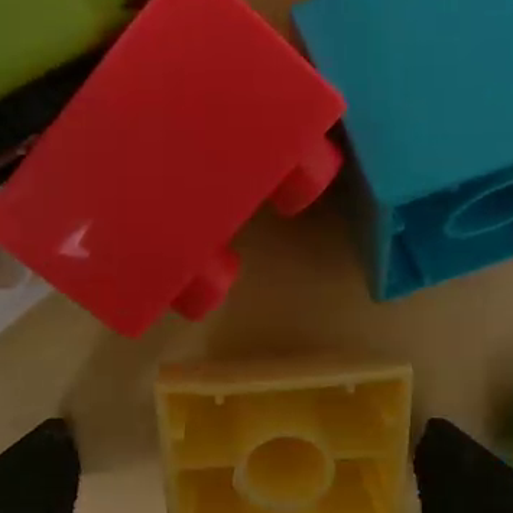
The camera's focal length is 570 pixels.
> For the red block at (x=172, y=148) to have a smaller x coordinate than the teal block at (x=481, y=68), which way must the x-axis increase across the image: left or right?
right
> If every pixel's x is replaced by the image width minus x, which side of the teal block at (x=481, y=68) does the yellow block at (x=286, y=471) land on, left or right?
right
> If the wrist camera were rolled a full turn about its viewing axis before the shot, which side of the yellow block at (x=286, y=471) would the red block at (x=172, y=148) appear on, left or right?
left
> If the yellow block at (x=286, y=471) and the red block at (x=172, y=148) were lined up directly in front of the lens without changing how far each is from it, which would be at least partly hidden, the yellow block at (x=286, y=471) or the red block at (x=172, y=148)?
the yellow block
